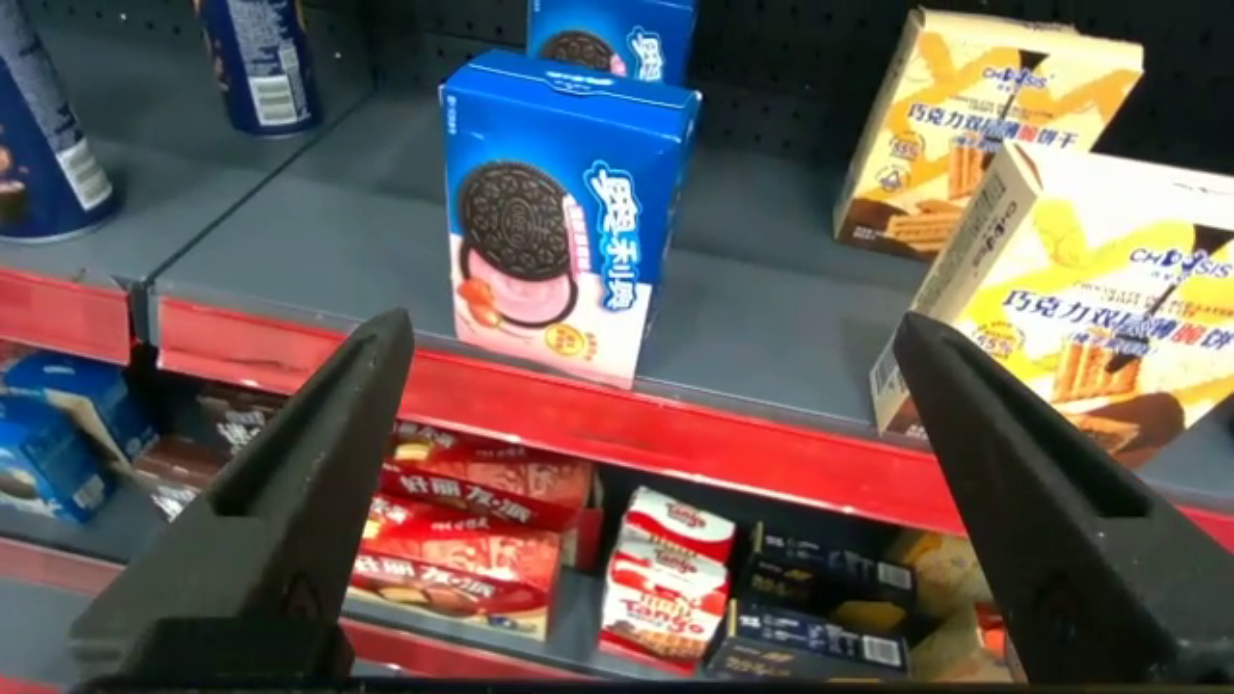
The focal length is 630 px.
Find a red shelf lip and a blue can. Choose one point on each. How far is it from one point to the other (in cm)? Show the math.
Red shelf lip: at (666, 436), depth ≈ 33.5 cm
Blue can: at (255, 27), depth ≈ 42.7 cm
Gap across the image ≈ 38.2 cm
Depth gap = 42.7 - 33.5 = 9.2 cm
Distance = √(gap across the image² + depth gap²) = √(38.2² + 9.2²) = 39.3 cm
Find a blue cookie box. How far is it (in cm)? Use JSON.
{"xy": [45, 446], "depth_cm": 61.0}
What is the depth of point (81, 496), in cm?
65.9
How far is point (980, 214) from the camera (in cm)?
26.7
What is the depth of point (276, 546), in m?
0.070
